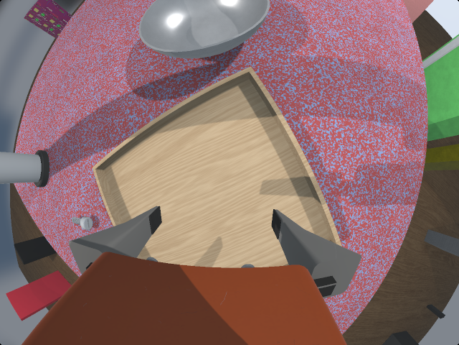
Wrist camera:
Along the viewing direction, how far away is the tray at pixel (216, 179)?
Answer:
Approx. 211 mm.
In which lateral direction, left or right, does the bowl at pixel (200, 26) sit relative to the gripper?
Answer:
Left.
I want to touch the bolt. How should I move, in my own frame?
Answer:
231 mm left / 62 mm down / 70 mm forward.
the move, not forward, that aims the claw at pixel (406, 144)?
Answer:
292 mm right / 70 mm up.
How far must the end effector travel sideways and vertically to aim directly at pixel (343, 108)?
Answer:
164 mm right / 108 mm up.
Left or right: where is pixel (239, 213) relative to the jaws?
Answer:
Right.
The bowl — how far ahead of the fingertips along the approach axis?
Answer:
Approx. 131 mm.
